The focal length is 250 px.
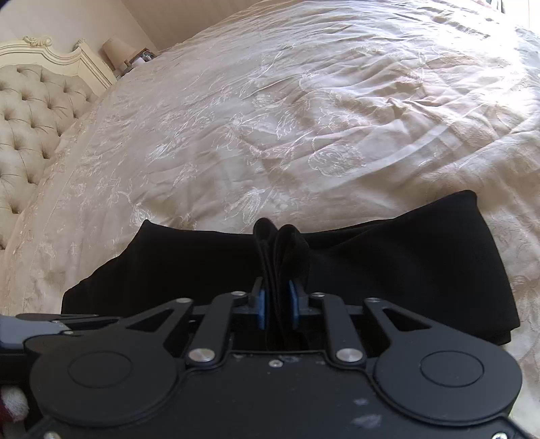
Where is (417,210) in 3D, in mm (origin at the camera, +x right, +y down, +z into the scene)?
(121, -8, 195)

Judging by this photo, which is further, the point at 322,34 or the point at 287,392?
the point at 322,34

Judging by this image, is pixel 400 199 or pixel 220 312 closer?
pixel 220 312

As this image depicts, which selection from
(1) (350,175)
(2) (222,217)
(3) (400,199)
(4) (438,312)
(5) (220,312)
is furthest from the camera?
(2) (222,217)

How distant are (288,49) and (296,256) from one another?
53.3 cm

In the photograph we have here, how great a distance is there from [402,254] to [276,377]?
0.168 meters

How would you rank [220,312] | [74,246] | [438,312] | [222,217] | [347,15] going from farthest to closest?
[347,15] → [74,246] → [222,217] → [438,312] → [220,312]

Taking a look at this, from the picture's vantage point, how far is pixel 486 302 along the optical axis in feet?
0.446

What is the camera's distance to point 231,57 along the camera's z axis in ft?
2.053

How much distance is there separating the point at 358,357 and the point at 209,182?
1.019ft

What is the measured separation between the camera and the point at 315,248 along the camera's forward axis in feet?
0.709

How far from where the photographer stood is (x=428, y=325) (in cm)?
6.5

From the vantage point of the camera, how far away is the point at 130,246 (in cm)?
29.1

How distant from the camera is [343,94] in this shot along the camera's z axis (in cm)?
32.4

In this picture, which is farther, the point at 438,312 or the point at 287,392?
the point at 438,312

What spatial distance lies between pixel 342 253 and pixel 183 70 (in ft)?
2.915

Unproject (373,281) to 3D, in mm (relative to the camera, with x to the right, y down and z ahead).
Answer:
(75, 49, 183)

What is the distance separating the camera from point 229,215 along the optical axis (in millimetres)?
290

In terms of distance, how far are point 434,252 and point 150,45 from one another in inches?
116.74

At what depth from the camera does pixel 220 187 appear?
0.318 metres

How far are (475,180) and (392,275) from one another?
13.2 cm

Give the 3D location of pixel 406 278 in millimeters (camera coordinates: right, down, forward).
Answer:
(100, 46, 174)

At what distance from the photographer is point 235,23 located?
37.02 inches
